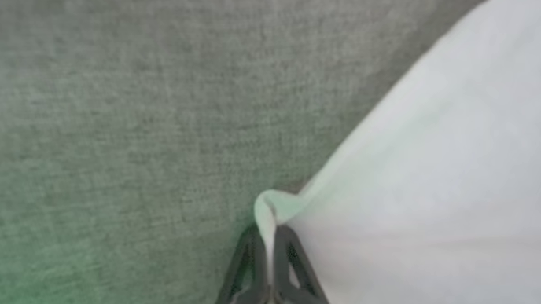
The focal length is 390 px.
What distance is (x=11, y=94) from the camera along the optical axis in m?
0.08

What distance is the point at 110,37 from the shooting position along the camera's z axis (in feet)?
0.26

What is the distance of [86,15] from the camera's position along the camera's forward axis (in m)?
0.08

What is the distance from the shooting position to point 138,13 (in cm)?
8.1

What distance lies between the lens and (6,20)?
7.4 cm

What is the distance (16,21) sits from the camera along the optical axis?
75 millimetres
